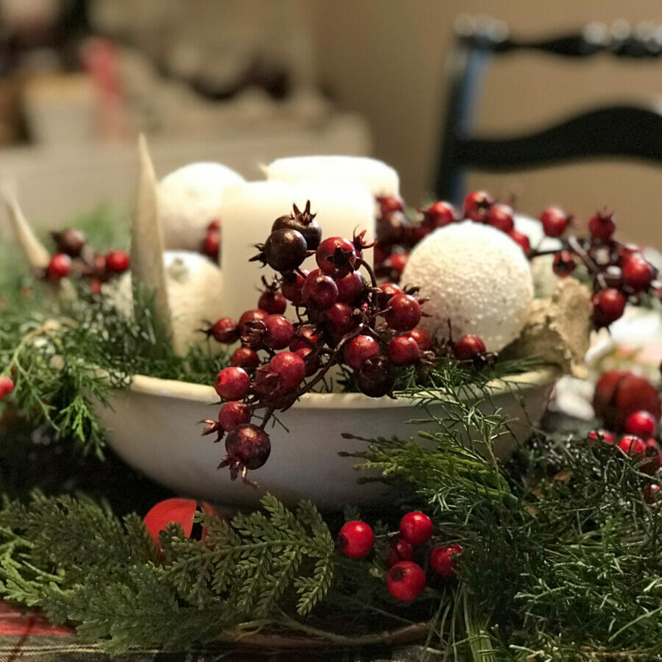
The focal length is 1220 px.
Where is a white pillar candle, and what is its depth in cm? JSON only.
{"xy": [259, 221], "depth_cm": 63.9}
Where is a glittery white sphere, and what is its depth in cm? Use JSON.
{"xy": [471, 284], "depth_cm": 63.3}
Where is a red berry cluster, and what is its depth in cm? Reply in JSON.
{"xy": [309, 336], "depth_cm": 56.2}
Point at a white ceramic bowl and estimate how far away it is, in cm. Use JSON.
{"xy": [293, 452], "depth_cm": 60.4}
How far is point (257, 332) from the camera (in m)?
0.549
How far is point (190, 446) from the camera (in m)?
0.623
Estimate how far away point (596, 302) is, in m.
0.672
